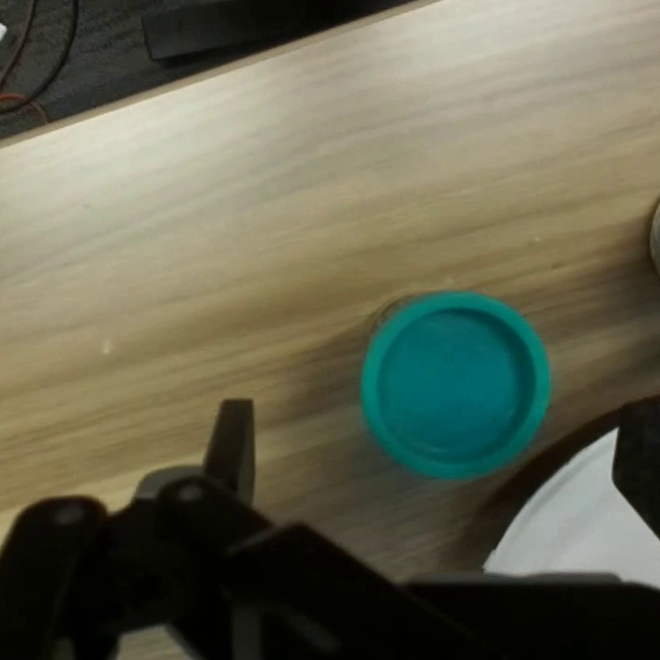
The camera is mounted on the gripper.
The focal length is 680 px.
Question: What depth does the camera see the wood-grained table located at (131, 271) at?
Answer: Roughly 0.229m.

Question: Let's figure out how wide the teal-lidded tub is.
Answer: Roughly 0.051m.

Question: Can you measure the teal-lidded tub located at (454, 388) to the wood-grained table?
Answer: Roughly 0.114m.

